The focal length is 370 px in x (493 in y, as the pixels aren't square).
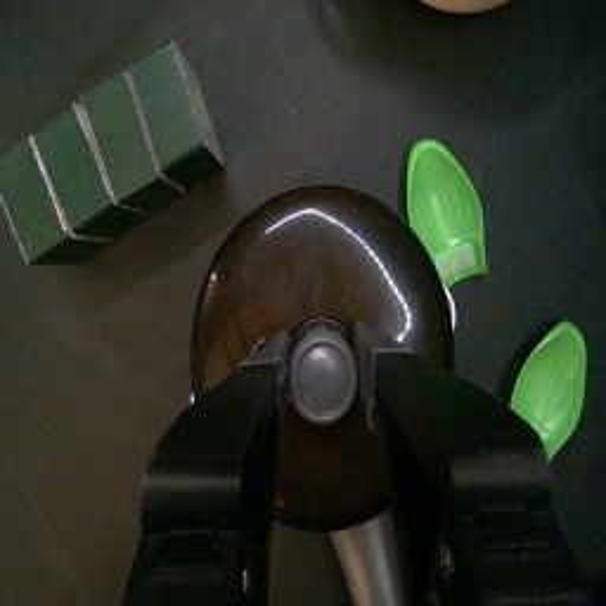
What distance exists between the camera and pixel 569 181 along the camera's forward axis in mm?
193

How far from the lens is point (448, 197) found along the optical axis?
0.191m

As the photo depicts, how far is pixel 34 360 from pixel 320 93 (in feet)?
0.621

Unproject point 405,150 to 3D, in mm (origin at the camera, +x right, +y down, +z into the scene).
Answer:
(54, -60, 193)

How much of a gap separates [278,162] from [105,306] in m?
0.110

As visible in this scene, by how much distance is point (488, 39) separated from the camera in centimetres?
19.0

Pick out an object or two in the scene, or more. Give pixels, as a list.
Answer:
- lid [323,275]
- knob [323,372]

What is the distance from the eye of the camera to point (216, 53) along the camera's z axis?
0.193 m

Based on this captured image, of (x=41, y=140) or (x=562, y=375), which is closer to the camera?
(x=41, y=140)

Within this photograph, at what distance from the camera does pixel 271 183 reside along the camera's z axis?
7.69 inches

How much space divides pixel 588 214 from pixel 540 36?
7.3cm

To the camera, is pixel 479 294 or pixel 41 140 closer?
pixel 41 140

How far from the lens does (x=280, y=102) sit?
0.193 m

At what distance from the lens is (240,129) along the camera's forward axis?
0.638 ft

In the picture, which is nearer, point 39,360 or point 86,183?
point 86,183

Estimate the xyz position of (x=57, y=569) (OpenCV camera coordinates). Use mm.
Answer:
(-137, 112, 207)

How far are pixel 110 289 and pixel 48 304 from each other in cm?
3.5

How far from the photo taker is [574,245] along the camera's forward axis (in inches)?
7.65
